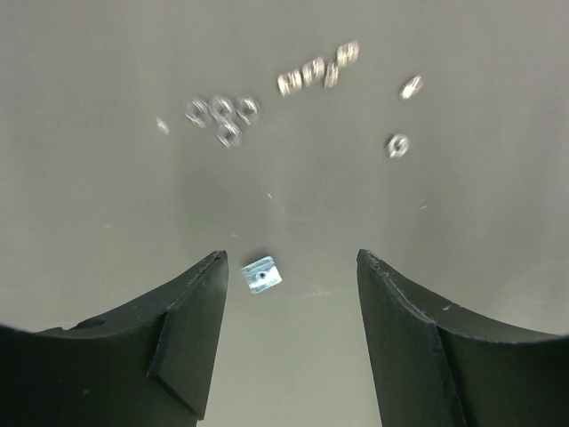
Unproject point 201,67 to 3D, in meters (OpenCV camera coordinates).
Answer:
(-0.053, -0.088, 0.207)

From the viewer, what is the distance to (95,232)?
20.9cm

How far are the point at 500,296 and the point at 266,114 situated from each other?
0.734 feet

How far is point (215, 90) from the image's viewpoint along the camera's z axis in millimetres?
210

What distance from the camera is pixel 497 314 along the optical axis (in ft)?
0.88

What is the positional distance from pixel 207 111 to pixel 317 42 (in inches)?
3.22

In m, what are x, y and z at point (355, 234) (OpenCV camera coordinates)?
(0.045, 0.014, 0.238)

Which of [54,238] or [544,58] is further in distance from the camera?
[544,58]

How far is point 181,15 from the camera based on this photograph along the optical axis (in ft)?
0.66

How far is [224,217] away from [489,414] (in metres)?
0.18

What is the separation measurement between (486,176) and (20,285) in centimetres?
31.5

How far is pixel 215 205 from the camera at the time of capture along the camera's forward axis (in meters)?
0.22

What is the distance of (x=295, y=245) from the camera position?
23.2 centimetres

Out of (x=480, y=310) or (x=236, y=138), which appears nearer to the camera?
(x=236, y=138)

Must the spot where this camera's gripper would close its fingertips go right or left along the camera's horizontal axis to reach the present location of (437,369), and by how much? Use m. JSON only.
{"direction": "right", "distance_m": 0.028}

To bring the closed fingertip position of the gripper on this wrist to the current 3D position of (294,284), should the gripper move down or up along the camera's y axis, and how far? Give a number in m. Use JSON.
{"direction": "down", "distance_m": 0.028}

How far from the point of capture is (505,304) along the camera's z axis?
0.878ft

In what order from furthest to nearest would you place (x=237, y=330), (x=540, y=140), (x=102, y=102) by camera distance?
(x=540, y=140) → (x=237, y=330) → (x=102, y=102)

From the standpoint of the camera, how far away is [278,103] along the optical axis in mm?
218

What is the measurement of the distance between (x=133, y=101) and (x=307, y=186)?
0.383 ft

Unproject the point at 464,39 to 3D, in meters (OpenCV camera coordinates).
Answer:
(0.119, -0.119, 0.233)

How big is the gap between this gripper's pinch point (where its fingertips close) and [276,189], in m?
0.08

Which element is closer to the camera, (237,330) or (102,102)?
(102,102)

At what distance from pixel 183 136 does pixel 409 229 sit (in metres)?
0.16

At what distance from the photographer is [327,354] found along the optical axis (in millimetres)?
247

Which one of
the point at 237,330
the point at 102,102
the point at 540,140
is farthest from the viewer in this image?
the point at 540,140

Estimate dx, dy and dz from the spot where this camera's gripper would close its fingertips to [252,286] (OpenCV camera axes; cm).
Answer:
(-2.5, 2.8, 7.7)
